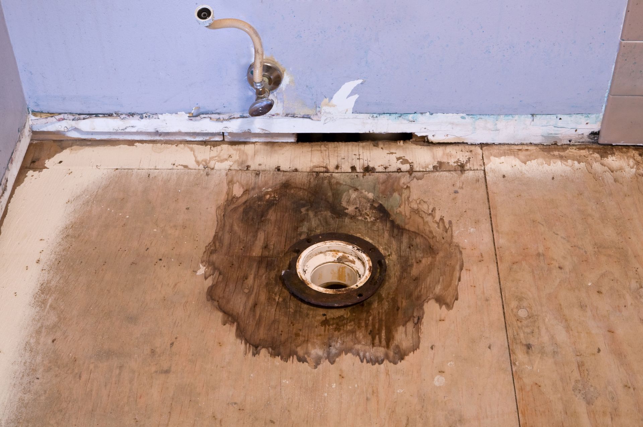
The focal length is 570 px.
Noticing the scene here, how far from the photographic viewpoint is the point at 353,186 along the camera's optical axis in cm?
130

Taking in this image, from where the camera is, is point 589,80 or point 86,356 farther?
point 589,80

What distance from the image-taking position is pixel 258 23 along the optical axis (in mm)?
1211

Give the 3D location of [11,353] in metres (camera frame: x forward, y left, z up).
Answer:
(1.01, 0.55, -0.25)

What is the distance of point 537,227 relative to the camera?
1.20 m

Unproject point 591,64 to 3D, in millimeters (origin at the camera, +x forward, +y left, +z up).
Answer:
(1259, -599, 330)

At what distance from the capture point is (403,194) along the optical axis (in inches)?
50.3

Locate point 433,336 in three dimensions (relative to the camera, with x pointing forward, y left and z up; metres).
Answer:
(1.03, -0.20, -0.22)

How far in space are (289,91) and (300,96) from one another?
0.09ft

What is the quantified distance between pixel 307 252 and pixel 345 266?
0.09m

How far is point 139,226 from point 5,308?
294 mm

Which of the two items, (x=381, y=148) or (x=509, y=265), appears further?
(x=381, y=148)

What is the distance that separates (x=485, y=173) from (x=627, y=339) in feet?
1.54

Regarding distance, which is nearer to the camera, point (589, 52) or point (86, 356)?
point (86, 356)

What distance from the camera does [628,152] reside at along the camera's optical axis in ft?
4.43

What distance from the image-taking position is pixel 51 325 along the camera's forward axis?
105 cm

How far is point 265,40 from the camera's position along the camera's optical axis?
1.24m

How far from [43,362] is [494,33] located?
43.5 inches

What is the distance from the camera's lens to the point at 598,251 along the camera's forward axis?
116 cm

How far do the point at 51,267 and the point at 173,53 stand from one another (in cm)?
53

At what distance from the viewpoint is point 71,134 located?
55.0 inches
